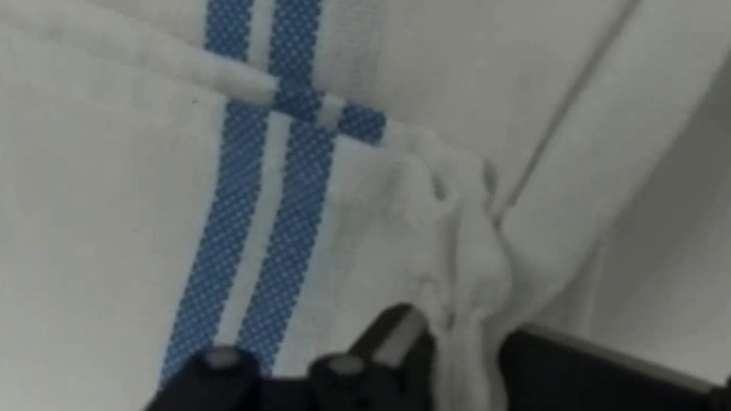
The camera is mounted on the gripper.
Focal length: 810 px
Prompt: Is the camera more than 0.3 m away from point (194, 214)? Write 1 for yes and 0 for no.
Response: 0

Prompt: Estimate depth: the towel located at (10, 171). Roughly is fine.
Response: ~18 cm

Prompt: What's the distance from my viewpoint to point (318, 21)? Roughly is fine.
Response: ~17 cm

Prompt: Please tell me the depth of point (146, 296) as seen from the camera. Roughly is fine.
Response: ~18 cm

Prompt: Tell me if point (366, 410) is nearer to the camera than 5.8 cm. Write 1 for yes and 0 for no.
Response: 0

